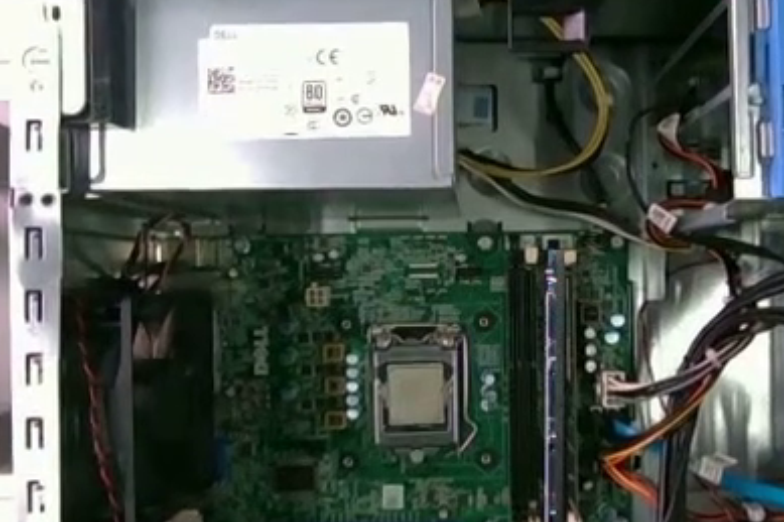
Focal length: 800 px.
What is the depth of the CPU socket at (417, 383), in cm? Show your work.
Physical size ≈ 6.5 cm
Endpoints: (417, 325), (417, 446)
Size in the image = 446 − 325 = 121 px
Distance = focal length × physical size / size in the image = 800 × 6.5 / 121 = 43.0 cm
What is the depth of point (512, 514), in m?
0.437
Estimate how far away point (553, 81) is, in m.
0.453
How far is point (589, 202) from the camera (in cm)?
45.4
